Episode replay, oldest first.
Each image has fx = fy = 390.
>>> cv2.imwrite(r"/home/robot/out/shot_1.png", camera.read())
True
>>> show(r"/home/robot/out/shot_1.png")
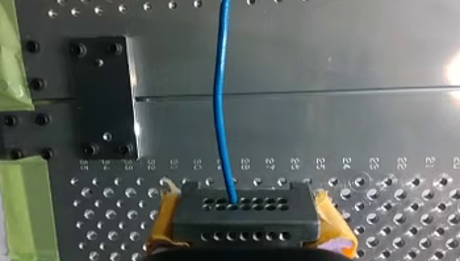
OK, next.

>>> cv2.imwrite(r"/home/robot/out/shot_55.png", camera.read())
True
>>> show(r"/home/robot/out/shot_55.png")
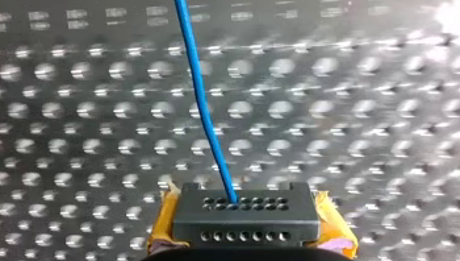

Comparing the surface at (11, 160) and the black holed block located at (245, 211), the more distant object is the surface at (11, 160).
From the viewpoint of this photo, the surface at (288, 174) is 20.4 centimetres away.
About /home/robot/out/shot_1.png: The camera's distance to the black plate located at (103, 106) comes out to 32.7 centimetres.
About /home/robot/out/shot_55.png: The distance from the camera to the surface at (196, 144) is 20.6 centimetres.
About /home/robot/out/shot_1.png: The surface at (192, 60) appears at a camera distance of 31.3 centimetres.
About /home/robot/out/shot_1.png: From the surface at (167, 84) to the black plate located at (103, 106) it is 5.7 centimetres.
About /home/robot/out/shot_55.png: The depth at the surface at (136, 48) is 19.6 centimetres.
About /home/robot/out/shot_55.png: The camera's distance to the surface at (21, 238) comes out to 24.2 centimetres.
